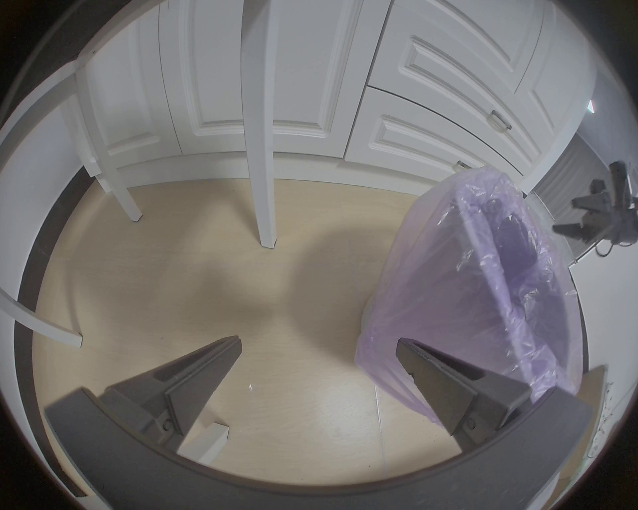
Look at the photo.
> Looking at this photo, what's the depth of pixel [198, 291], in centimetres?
26.2 cm
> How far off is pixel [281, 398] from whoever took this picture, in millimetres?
204 mm
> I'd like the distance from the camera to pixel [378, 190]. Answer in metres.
0.502 m
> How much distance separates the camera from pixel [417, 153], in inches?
15.1 in
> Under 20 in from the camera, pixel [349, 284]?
Yep
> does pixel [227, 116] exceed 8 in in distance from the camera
Yep
